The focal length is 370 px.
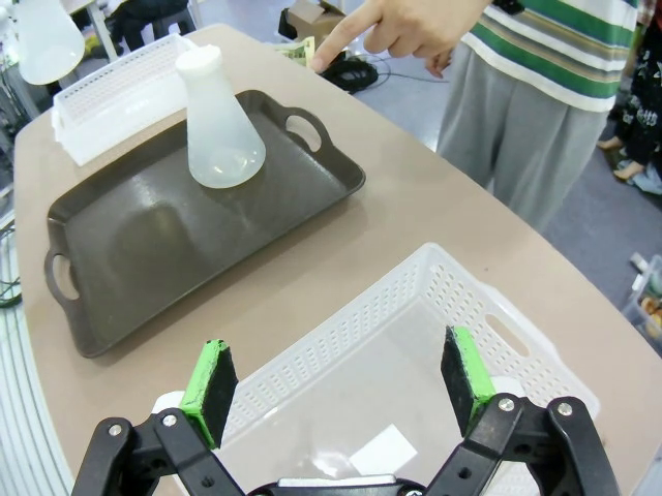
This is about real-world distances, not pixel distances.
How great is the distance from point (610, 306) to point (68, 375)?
2.084 feet

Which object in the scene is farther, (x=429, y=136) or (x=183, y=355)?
(x=429, y=136)

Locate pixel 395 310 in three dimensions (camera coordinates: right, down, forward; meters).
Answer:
(0.064, 0.054, 0.365)

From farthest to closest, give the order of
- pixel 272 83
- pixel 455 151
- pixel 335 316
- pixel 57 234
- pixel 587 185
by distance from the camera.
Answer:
pixel 587 185, pixel 455 151, pixel 272 83, pixel 57 234, pixel 335 316

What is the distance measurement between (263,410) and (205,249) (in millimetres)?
198

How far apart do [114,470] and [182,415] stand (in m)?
0.026

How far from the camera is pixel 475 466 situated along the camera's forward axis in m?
0.070

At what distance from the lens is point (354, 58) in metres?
2.151

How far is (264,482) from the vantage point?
283 mm

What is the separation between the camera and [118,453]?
0.074 m

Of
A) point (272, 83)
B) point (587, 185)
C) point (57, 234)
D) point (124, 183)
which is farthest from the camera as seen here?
point (587, 185)

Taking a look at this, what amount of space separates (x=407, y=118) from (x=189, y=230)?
1759mm

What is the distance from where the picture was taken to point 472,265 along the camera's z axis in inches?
15.57

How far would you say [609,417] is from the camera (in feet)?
0.938

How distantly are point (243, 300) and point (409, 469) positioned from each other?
0.234m

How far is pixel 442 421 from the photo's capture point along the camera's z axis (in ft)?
1.005

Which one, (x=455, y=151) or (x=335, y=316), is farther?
(x=455, y=151)

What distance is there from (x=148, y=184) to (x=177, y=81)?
19.0 centimetres

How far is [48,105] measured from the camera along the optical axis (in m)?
1.942

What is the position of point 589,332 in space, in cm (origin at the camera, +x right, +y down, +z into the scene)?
(28.5, 8.4, 34.0)

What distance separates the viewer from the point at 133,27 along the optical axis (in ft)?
6.517

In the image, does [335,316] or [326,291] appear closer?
[335,316]

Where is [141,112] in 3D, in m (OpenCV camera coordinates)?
(-0.313, -0.237, 0.531)
